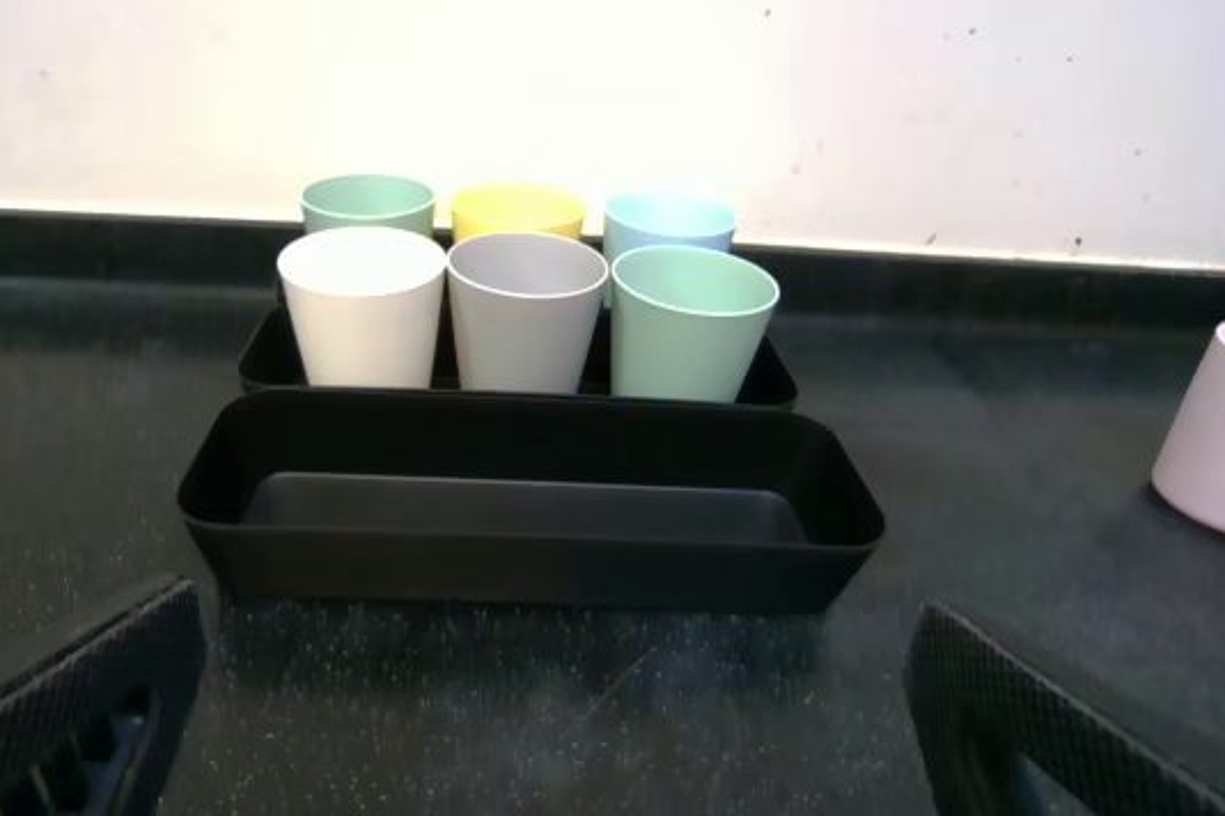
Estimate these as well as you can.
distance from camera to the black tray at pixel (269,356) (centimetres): 37.9
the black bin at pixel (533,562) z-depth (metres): 0.266
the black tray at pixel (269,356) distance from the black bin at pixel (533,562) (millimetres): 192
